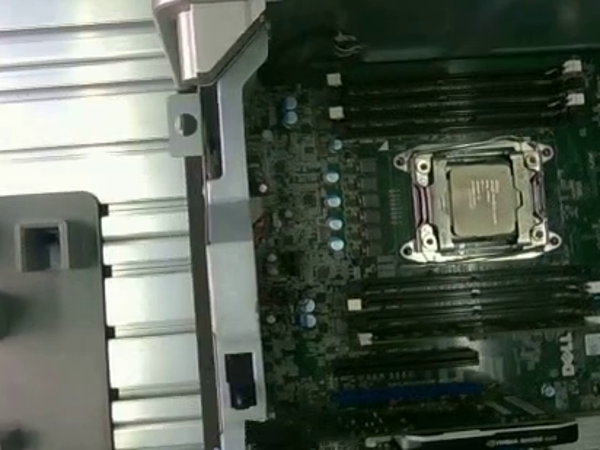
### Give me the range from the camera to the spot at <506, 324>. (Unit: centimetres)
37

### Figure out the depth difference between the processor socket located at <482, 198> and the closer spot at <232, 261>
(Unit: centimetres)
16

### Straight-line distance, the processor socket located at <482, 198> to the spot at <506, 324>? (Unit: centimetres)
8

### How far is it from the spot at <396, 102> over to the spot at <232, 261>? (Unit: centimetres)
21

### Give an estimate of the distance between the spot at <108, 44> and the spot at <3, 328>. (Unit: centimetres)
19

